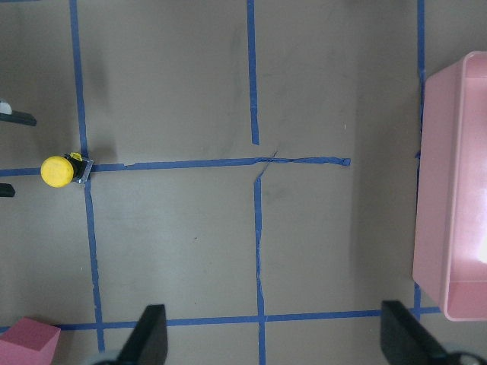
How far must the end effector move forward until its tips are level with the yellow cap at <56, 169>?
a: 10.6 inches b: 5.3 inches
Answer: a
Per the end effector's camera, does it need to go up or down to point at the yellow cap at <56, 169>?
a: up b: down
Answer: a
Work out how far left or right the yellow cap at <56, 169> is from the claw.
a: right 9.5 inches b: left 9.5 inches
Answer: b
